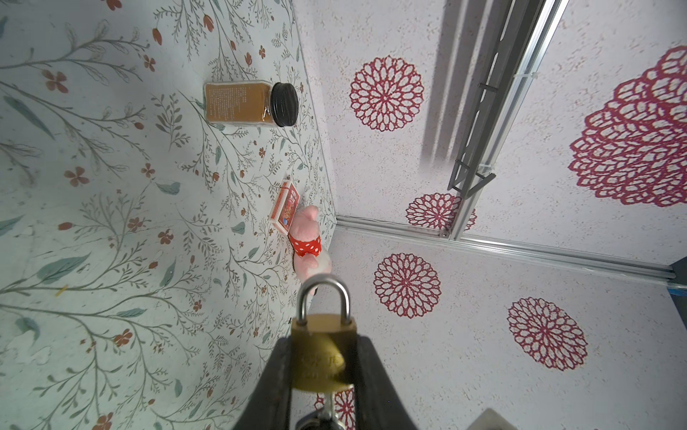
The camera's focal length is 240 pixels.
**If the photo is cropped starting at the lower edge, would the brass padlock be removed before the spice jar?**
yes

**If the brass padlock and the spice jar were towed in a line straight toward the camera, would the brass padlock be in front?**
yes

